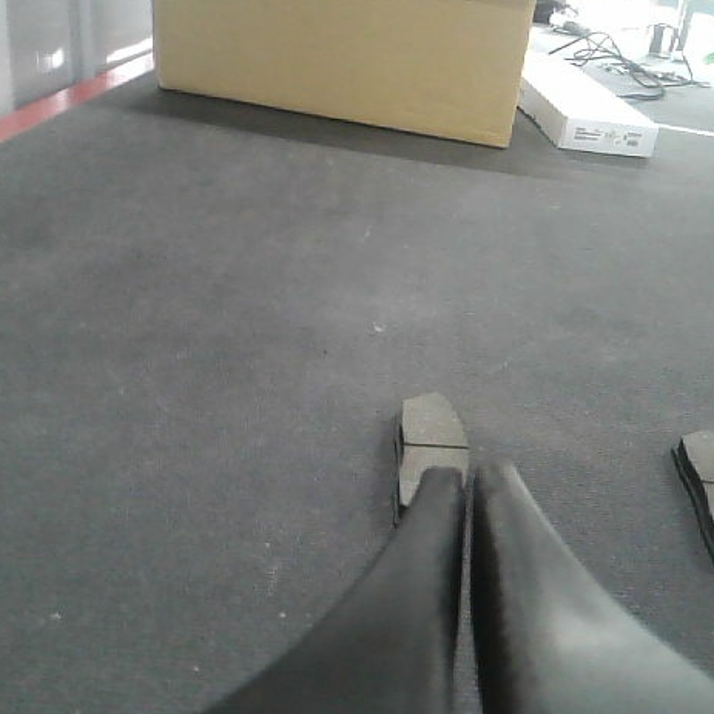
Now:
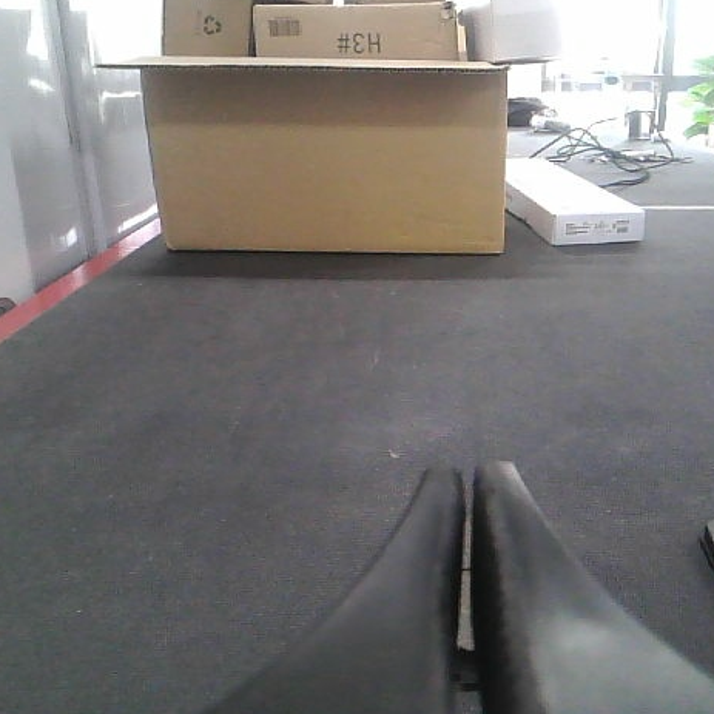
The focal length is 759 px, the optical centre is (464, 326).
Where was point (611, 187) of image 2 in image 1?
[626, 98]
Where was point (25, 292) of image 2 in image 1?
[4, 107]
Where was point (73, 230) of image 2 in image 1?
[60, 51]
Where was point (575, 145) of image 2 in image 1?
[594, 50]
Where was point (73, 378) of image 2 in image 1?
[50, 203]
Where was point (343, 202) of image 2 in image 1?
[349, 66]
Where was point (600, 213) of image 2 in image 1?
[613, 123]
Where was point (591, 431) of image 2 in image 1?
[578, 334]
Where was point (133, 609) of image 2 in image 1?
[100, 437]
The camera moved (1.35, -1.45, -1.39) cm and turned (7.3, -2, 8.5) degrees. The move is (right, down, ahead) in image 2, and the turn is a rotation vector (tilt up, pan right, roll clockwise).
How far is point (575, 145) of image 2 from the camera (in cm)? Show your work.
In image 1: (594, 50)
Lens distortion: small
Without the rotation = (594, 50) rotated by (-7.3, 2, -8.5) degrees = (582, 136)
Disparity in y = 136 - 145 = -9 px, too small to triangulate
Depth by eye: about 217.0 cm
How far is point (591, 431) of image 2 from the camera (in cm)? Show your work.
In image 1: (578, 334)
Lens distortion: small
Without the rotation = (578, 334) rotated by (-7.3, 2, -8.5) degrees = (613, 412)
Disparity in x = 613 - 591 = 22 px
Pixels from centre = 613 - 464 = 149 px
Depth = (focal length * move right - pixels from centre * move ahead) / disparity = (759 * 1.35 - 149 * (-1.39)) / 22 = (1024.65 - (-207.11)) / 22 = 1231.76 / 22 = 56.0 cm
